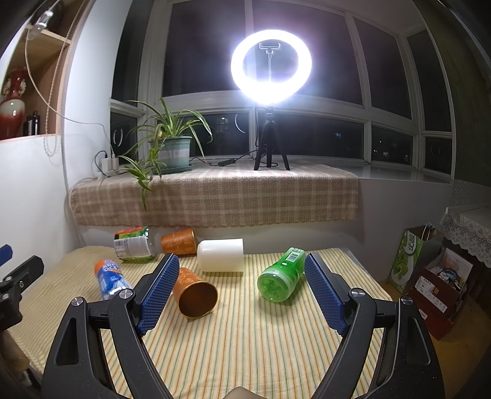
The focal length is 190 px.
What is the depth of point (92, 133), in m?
0.546
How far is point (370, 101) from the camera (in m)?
1.043
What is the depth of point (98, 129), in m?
0.580
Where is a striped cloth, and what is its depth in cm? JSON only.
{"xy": [273, 349], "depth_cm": 20.7}
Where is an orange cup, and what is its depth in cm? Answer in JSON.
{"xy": [179, 243], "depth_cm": 43.2}
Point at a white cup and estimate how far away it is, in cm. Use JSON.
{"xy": [217, 255], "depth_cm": 36.8}
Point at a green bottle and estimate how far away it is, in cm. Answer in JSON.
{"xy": [276, 281], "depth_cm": 29.0}
